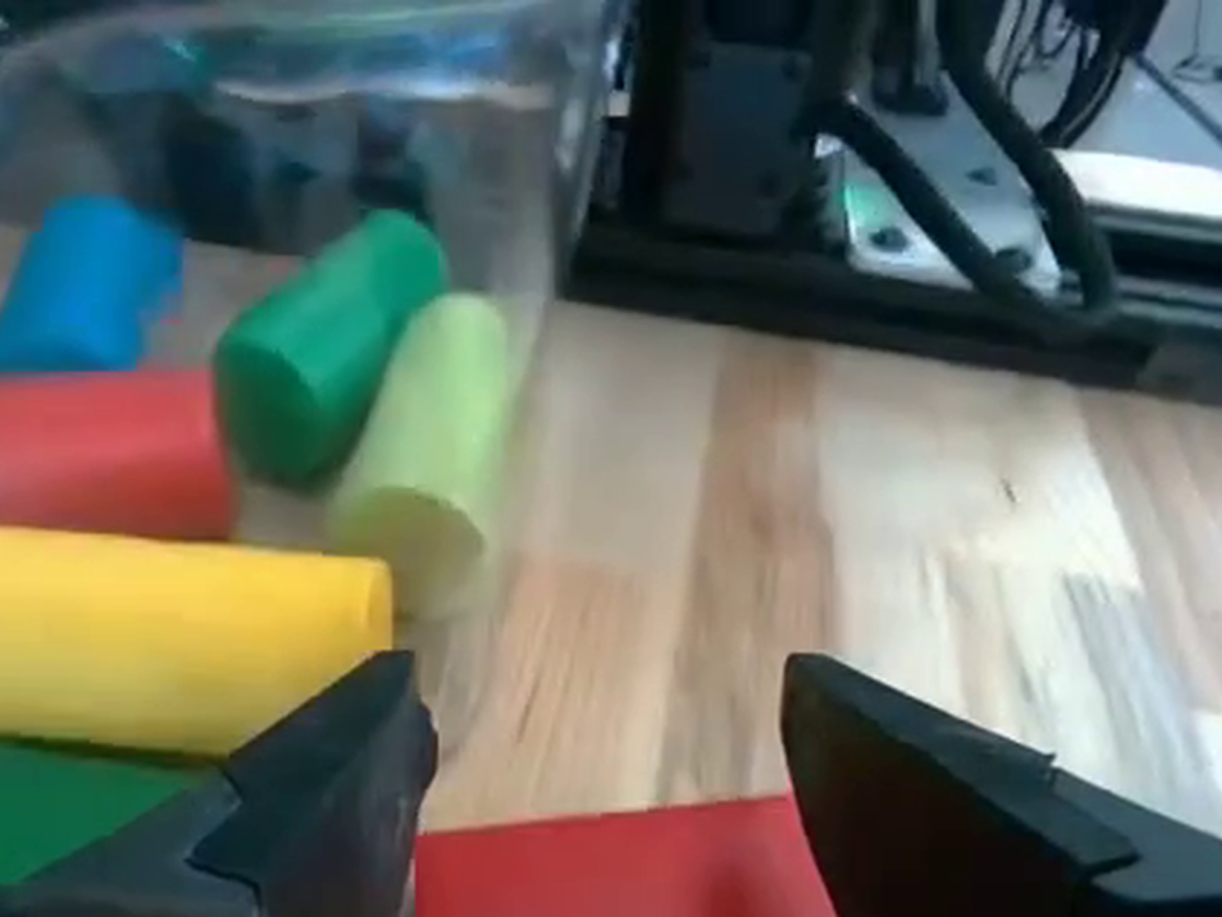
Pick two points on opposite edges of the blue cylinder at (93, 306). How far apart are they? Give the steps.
True size ≈ 2.7 cm
Edge pixels: (16, 275), (147, 329)
Size in the image = √((147 - 16)² + (329 - 275)²) = 142 px
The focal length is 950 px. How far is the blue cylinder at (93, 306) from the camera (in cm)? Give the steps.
Distance = focal length × true size / size in the image = 950 × 2.7 / 142 = 18.1 cm
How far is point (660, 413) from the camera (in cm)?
21.9
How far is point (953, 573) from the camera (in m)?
0.183
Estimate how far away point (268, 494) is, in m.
0.185
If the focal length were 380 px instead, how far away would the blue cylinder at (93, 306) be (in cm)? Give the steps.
Distance = focal length × true size / size in the image = 380 × 2.7 / 142 = 7.2 cm
